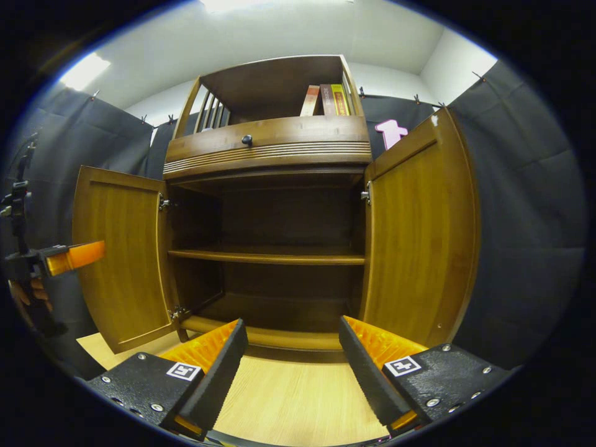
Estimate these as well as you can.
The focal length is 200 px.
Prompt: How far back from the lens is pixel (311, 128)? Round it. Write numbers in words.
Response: Forty-four centimetres

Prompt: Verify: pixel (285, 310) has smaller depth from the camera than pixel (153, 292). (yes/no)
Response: No

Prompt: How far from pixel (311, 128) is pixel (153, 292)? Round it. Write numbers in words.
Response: Sixty-six centimetres

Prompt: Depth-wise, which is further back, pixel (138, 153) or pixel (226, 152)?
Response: Pixel (138, 153)

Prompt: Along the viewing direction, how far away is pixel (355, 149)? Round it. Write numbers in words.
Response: Forty-two centimetres

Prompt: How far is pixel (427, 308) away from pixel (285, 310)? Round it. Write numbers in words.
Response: Sixty-four centimetres

